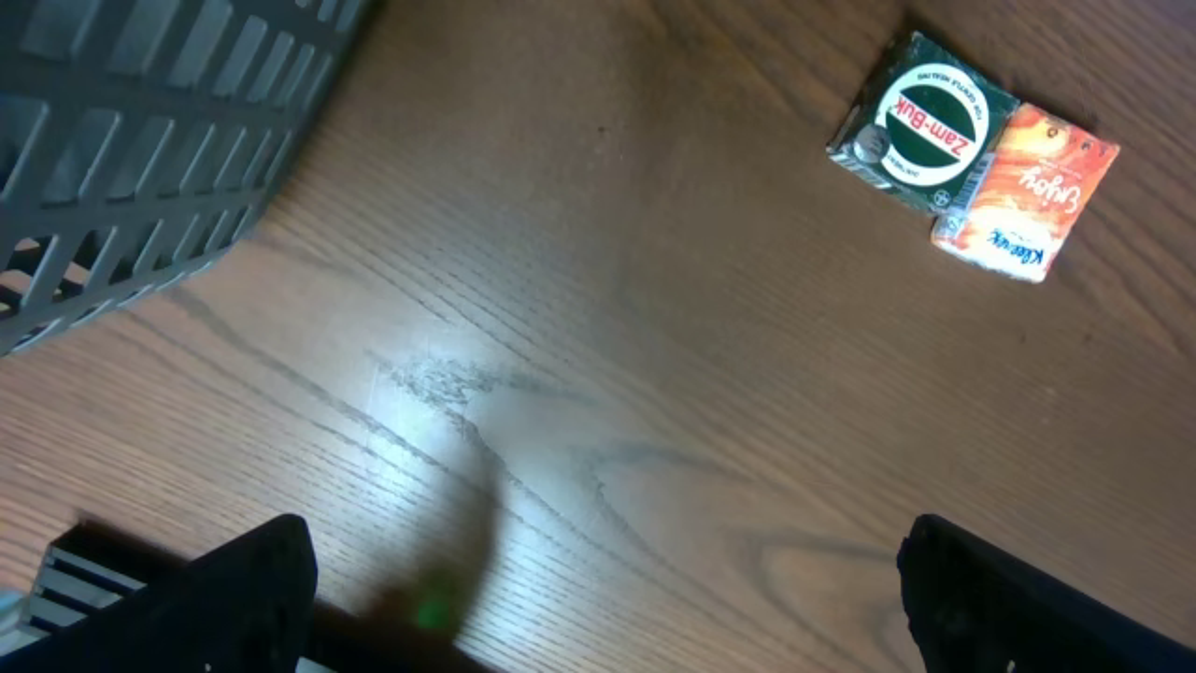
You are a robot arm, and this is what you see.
<question>To grasp the pack located at column 1026, row 187, what opening width is needed?</question>
<answer>about 4.9 cm</answer>
<question>What distance separates the pack located at column 1026, row 187 from the camera?</question>
<answer>about 28.9 cm</answer>
<question>The tin located at column 929, row 137 is how far from the camera?</question>
<answer>about 28.8 cm</answer>
